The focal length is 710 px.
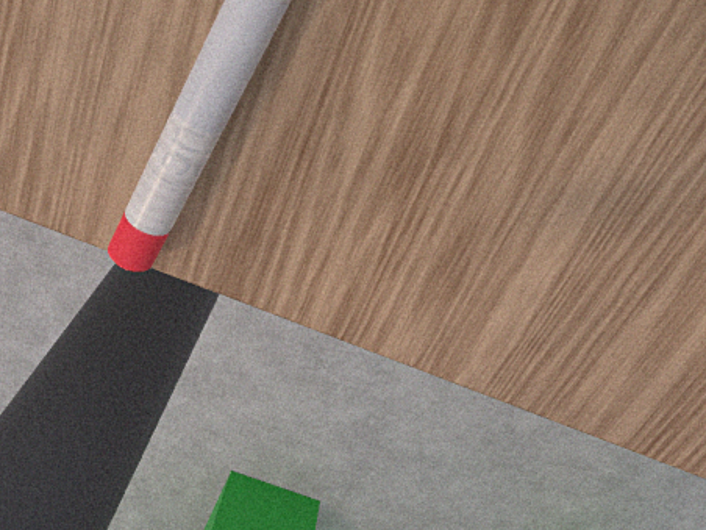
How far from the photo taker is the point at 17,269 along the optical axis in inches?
52.60

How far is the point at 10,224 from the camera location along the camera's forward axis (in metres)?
1.286

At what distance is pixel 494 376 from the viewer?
18.3 cm

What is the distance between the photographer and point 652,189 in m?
0.152

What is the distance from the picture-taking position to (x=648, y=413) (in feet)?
0.606

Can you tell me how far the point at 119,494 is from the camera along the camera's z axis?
1.441ft

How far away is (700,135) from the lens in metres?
0.145

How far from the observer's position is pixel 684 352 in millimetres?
173

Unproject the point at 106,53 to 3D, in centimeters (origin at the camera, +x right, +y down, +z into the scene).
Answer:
(-5.1, -4.4, 15.0)
